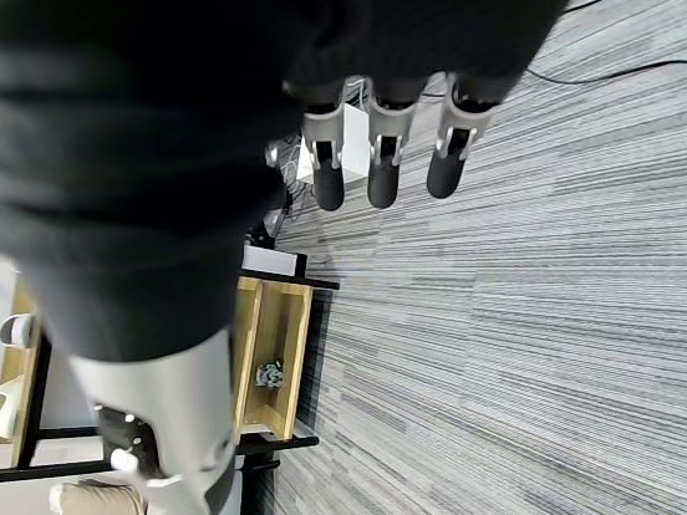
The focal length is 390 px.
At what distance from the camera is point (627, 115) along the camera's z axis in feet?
2.176

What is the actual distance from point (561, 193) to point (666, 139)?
0.153 metres

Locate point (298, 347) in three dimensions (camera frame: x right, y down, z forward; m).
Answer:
(-0.143, 0.288, 1.208)

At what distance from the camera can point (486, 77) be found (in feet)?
0.303

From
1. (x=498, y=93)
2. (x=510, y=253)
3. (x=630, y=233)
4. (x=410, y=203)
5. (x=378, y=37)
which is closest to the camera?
(x=378, y=37)

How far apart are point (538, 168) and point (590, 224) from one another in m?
0.151

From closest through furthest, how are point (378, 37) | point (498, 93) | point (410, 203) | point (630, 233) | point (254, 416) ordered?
point (378, 37)
point (498, 93)
point (630, 233)
point (410, 203)
point (254, 416)

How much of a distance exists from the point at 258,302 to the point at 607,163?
86.4 centimetres

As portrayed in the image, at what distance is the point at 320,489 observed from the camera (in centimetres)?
113.3

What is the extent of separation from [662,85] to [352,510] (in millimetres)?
1099

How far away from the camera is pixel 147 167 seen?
0.144 feet

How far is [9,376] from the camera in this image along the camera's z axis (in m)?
0.951

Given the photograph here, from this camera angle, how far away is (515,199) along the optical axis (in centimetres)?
79.6

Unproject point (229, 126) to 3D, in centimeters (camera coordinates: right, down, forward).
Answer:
(-1.4, -1.7, 4.9)

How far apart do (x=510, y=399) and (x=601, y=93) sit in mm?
545

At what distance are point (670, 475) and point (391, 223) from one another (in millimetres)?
742

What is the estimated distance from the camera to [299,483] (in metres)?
1.232

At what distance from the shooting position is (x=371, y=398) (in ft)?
3.372

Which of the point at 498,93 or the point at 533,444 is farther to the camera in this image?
the point at 533,444

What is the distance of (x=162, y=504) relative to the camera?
0.214 feet

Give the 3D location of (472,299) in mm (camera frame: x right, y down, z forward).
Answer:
(267, 89, 833)

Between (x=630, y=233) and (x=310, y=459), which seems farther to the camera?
(x=310, y=459)

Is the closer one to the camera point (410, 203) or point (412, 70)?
point (412, 70)
